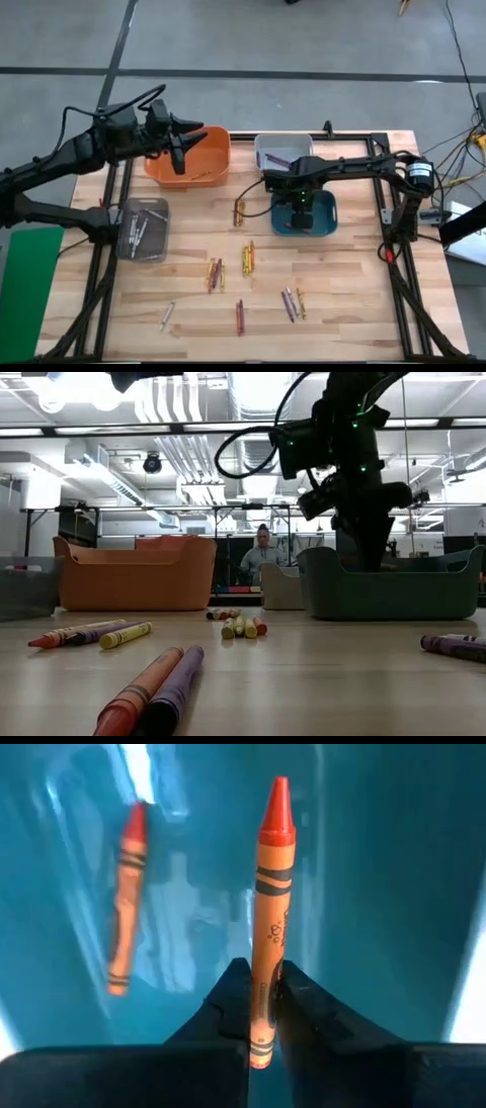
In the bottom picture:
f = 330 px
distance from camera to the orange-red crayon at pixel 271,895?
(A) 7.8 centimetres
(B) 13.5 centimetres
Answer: (A)
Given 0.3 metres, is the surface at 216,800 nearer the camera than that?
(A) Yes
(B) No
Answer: (A)
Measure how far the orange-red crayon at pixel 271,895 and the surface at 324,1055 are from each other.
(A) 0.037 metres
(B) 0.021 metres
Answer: (A)
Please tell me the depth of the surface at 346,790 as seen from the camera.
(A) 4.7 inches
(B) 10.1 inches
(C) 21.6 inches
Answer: (A)
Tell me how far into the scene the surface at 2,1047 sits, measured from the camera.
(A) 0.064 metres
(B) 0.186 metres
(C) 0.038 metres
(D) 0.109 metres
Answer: (B)
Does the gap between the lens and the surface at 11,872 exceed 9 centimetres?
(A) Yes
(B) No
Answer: (A)
